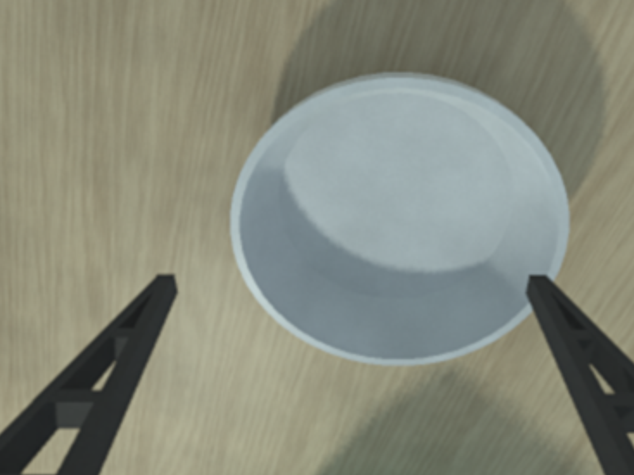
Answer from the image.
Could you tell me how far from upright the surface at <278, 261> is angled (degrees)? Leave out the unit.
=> 26
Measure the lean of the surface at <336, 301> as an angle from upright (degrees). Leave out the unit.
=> 31
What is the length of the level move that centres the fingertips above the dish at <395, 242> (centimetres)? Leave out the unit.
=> 2.2
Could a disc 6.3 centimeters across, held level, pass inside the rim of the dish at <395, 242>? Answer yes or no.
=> yes
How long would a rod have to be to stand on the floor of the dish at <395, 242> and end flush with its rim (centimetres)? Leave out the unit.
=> 2.7
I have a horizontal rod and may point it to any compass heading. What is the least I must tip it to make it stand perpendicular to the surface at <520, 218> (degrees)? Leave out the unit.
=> 34
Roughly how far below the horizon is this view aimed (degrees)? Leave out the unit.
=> 57
